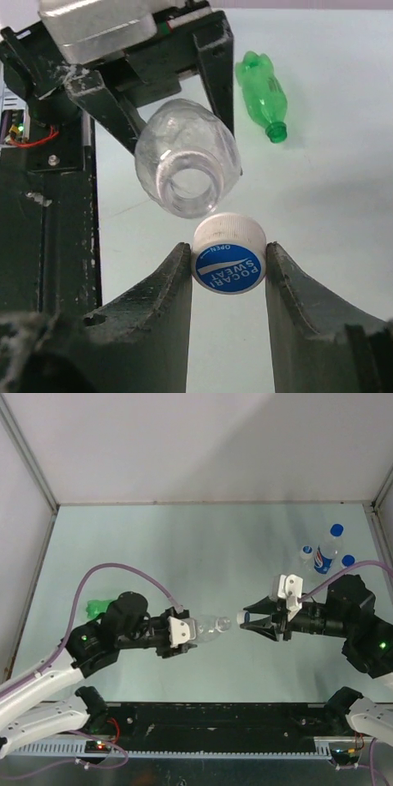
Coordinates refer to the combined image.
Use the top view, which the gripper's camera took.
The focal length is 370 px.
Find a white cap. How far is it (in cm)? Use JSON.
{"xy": [228, 261], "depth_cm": 13.1}
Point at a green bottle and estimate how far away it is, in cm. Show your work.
Location: (264, 89)
Edge pixels: (245, 103), (282, 90)
Size in pixels = √((282 − 245)² + (103 − 90)²) = 39 px
Real size ≈ 5.8 cm
Distance from the camera = focal length × real size / size in pixels = 370 × 5.8 / 39 = 55.0 cm
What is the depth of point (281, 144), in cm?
57.0
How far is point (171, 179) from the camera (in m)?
0.170
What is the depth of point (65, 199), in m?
0.473
